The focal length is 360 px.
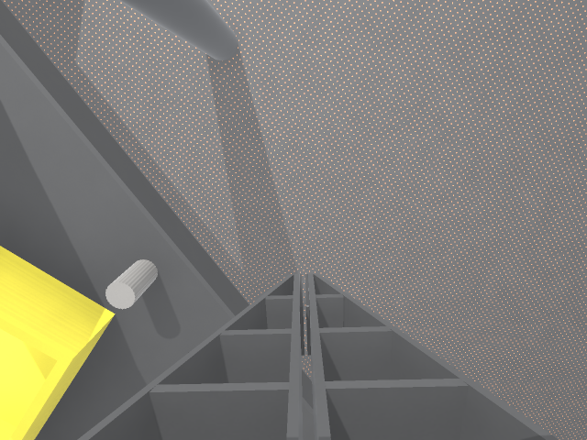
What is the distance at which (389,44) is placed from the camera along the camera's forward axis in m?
0.967

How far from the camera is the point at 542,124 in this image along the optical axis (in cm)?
101.2

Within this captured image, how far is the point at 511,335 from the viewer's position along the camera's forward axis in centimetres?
120.2

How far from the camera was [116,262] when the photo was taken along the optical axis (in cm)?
21.5

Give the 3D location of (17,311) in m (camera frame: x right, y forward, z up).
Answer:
(-0.142, 0.187, -0.047)

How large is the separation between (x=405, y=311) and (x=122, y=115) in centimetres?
105.9

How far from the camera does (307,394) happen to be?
0.249 metres

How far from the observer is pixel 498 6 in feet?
3.067

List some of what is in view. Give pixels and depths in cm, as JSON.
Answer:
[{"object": "cap", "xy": [131, 284], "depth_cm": 18.8}]

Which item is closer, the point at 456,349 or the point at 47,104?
the point at 47,104

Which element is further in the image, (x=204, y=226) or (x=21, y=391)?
(x=204, y=226)

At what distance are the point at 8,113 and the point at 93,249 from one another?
0.084 metres

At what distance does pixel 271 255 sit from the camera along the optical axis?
114.7 cm

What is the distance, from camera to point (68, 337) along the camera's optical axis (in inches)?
7.55

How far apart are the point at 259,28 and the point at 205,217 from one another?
555 mm

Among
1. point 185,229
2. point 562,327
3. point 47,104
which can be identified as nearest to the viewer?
point 47,104

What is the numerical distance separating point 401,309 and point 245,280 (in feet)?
1.703

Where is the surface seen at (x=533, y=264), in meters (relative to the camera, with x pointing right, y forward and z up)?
(0.748, 1.130, -0.139)
